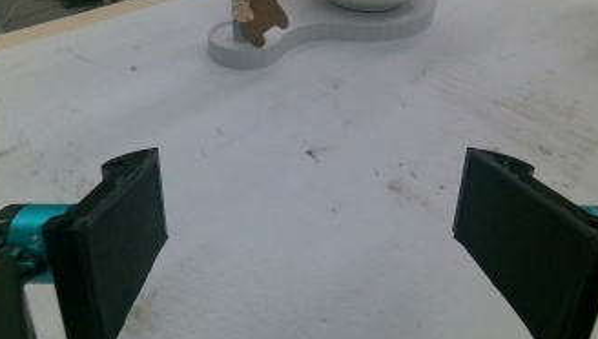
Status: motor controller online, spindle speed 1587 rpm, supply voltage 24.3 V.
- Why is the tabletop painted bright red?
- It is white, not red.
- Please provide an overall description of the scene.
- Two black gripper fingers extend over a white surface marked with scattered specks and smudges. Beyond them is a curved grey base that holds a white rounded item and a small brown flat piece beside a post.
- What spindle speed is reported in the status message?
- 1587 rpm
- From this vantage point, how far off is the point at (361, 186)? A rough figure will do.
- roughly 22 cm
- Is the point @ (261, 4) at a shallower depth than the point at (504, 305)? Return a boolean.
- false
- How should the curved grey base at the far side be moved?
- Grip it firmly by its edge and keep it level so that the items on it do not tip or fall.
